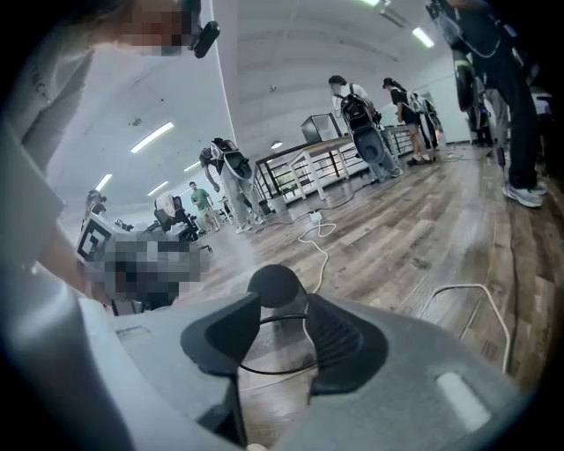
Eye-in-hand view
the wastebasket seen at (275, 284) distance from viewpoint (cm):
42
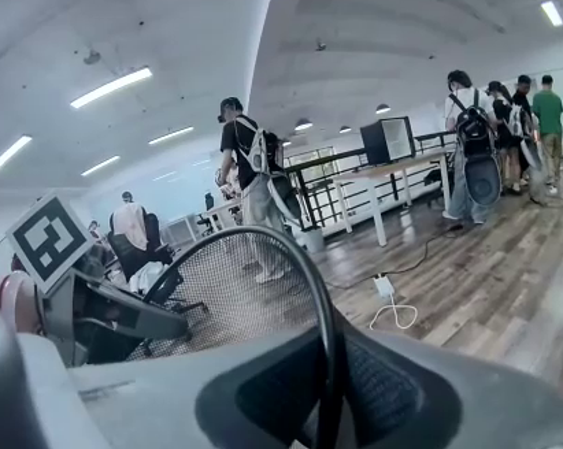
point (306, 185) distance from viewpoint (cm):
262
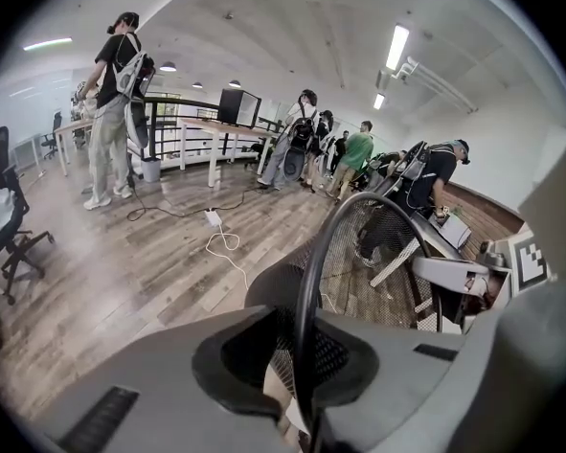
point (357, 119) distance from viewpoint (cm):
441
